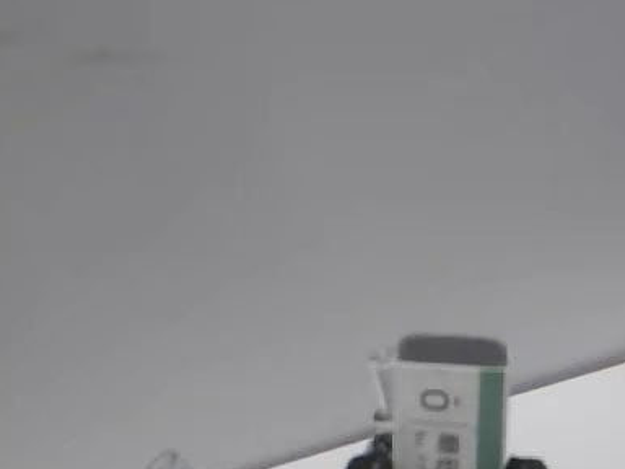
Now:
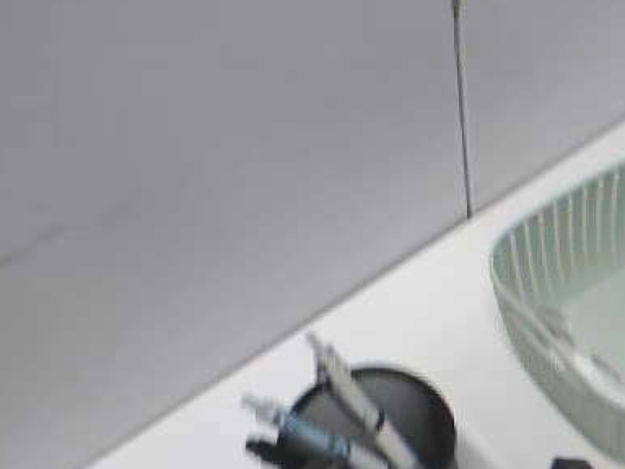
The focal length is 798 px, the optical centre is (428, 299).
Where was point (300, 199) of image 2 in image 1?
[419, 199]
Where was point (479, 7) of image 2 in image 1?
out of view
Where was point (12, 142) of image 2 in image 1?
out of view
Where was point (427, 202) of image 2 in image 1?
[608, 304]
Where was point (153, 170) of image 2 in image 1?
[182, 0]
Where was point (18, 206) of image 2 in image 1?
out of view
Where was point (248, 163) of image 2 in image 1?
[354, 80]
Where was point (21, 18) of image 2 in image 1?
out of view
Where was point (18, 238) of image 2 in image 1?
out of view
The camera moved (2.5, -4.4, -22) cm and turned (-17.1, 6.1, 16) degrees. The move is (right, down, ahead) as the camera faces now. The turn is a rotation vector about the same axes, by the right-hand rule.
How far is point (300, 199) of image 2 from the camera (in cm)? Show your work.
Same point in image 1: (419, 199)
Lens distortion: small
Corrected for the turn = (419, 199) rotated by (17.1, -6.1, -16) degrees = (264, -40)
Parallax in y = -40 - 199 = -239 px
Pixels from centre = -40 - 299 = -339 px
Depth = (focal length * move down - pixels from centre * move ahead) / parallax = (798 * (-4.4) - (-339) * (-22)) / (-239) = (-3511.2 - 7458) / (-239) = -10969.2 / (-239) = 45.9 cm
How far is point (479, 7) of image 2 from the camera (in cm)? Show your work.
Same point in image 1: out of view, so can't triangulate
Depth by eye: about 45.7 cm
